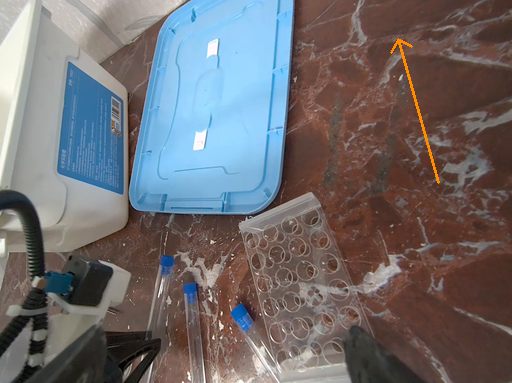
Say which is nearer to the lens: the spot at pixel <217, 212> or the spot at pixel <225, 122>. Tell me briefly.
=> The spot at pixel <217, 212> is nearer the lens.
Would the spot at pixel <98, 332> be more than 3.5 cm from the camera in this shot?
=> Yes
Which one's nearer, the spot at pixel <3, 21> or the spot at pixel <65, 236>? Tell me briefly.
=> The spot at pixel <65, 236>, I think.
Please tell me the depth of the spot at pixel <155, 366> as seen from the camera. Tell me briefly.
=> About 27.4 cm from the camera.
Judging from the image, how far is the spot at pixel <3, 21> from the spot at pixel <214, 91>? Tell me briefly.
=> I'd say 57.7 cm.
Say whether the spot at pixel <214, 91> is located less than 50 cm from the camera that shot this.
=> Yes
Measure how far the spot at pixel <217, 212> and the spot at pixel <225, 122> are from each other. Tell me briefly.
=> Around 11.7 cm, point to point.
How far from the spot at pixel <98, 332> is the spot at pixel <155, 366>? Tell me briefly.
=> It comes to 25.7 cm.
